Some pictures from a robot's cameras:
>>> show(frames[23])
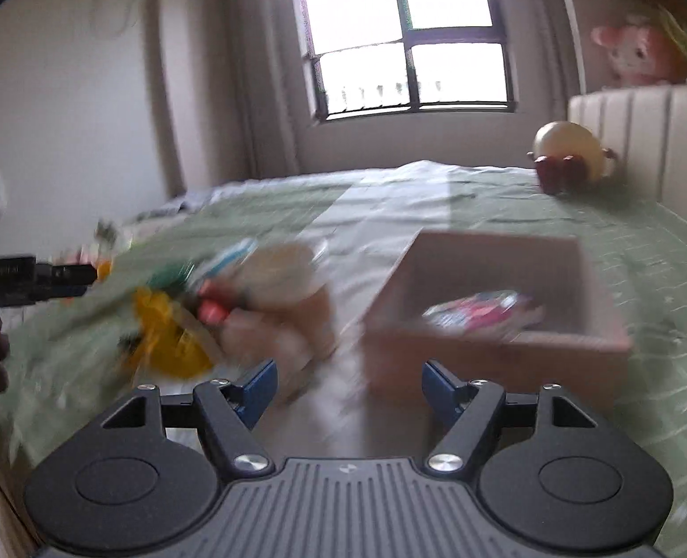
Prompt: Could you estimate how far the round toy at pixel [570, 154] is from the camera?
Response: 68.0 centimetres

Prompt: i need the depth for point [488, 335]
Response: 19.0 centimetres

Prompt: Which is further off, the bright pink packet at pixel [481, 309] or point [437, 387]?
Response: the bright pink packet at pixel [481, 309]

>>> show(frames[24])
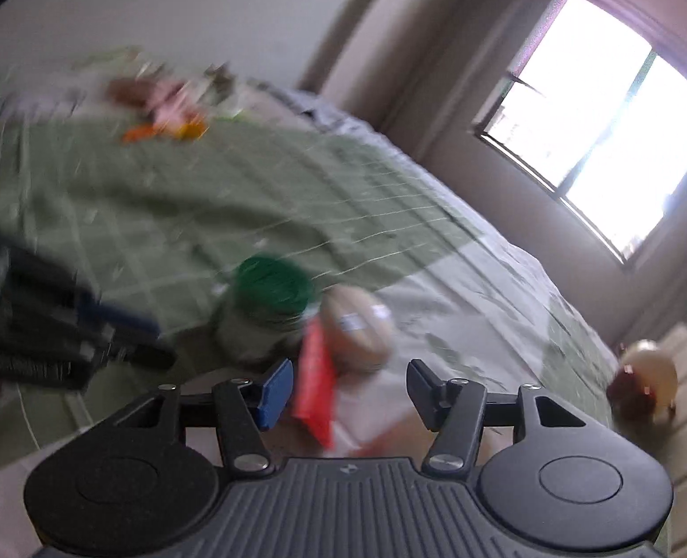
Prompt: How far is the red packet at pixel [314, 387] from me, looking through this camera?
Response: 23.6 centimetres

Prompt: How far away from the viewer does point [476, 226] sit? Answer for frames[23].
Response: 56.1 centimetres

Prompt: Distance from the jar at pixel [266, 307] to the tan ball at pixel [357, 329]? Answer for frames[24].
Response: 11.3 centimetres

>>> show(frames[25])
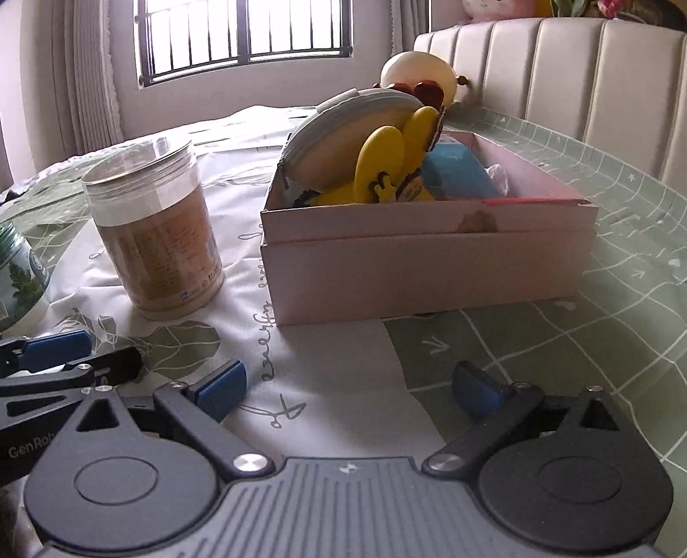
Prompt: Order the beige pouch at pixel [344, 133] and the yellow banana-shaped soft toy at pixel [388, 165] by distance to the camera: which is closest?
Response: the yellow banana-shaped soft toy

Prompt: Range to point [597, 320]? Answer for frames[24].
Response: 163.3 centimetres

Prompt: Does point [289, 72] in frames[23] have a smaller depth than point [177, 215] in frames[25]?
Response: no

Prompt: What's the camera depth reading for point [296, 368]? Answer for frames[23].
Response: 24.2 centimetres

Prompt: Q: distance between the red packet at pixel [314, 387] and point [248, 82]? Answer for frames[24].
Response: 129.5 centimetres

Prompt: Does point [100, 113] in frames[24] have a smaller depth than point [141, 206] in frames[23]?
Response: yes

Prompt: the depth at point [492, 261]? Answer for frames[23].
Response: 34.5 centimetres

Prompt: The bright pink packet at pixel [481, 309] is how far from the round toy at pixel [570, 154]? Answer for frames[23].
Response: 71.8 centimetres

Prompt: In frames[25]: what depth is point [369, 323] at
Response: 17.7 centimetres

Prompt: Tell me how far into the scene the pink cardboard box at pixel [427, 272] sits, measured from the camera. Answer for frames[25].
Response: 16.6 centimetres

